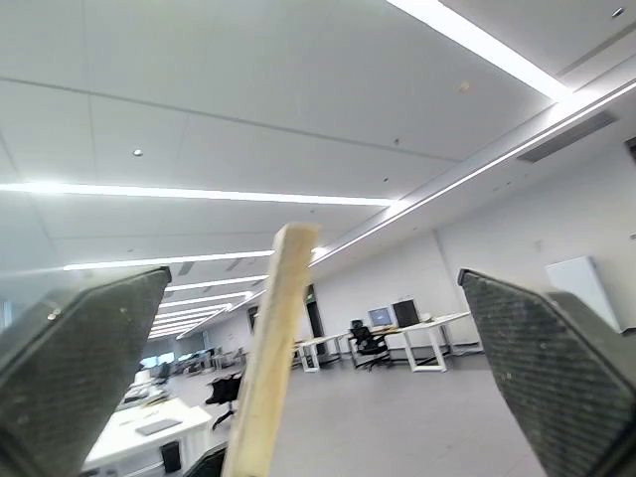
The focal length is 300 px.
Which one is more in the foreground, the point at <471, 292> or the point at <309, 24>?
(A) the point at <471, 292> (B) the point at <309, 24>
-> (A) the point at <471, 292>
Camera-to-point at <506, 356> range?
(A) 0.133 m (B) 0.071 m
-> (B) 0.071 m
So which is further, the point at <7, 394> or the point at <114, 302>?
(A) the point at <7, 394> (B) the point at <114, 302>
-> (B) the point at <114, 302>
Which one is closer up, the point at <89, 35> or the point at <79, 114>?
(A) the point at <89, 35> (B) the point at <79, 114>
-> (A) the point at <89, 35>
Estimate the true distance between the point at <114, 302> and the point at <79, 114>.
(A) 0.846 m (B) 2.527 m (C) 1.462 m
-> (B) 2.527 m
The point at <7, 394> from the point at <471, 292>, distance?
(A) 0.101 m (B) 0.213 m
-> (A) 0.101 m
